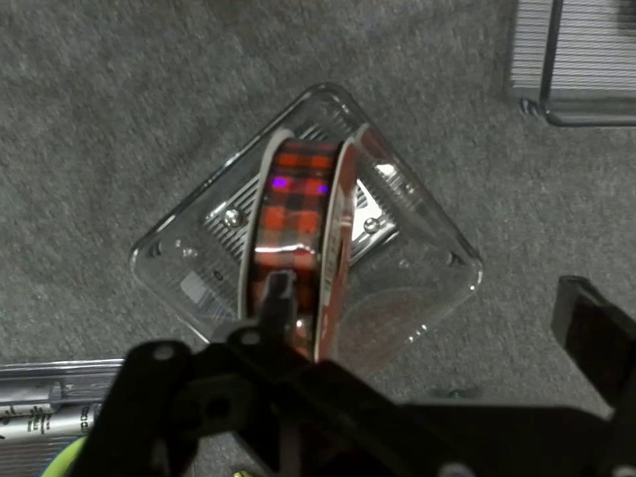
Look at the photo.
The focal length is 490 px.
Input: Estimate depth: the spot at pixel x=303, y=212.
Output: 6.1 inches
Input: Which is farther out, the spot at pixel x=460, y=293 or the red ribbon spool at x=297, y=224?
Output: the spot at pixel x=460, y=293
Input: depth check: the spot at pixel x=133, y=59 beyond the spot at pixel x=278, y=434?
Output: yes
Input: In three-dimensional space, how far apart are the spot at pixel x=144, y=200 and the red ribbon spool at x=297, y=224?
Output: 4.9 inches
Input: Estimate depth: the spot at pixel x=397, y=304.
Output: 10.6 inches
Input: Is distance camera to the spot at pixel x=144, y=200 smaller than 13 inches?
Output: yes
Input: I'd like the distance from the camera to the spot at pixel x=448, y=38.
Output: 9.3 inches
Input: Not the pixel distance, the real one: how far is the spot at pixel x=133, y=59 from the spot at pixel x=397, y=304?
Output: 7.1 inches
